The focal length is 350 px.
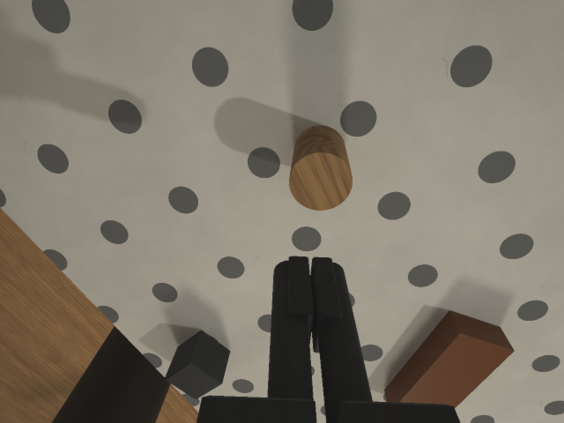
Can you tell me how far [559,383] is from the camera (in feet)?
0.804

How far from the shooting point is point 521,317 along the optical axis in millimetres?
219

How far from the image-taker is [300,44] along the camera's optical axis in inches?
6.10

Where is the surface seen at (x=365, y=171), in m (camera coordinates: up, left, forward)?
(0.021, -0.043, 0.181)

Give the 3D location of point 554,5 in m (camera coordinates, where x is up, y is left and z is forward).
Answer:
(0.082, -0.109, 0.141)

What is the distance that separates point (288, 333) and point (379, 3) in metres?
0.137

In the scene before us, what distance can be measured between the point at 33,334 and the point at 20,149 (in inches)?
67.51

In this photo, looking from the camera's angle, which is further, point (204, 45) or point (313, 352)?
point (313, 352)

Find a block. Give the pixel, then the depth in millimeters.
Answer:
(198, 365), 228 millimeters

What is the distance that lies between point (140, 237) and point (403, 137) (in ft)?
0.524

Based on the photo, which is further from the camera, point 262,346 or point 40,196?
point 262,346

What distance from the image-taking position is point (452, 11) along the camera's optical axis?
0.474ft

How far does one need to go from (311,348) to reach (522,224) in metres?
0.153

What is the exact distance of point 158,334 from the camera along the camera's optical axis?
0.255m

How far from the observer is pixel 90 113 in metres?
0.178

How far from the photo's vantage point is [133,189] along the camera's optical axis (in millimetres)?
198

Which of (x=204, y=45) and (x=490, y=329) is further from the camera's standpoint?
(x=490, y=329)

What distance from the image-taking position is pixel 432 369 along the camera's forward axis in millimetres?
222

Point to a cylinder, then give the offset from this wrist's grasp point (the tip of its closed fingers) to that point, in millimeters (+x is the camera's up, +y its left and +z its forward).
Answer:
[320, 169], offset (36, -7, 35)
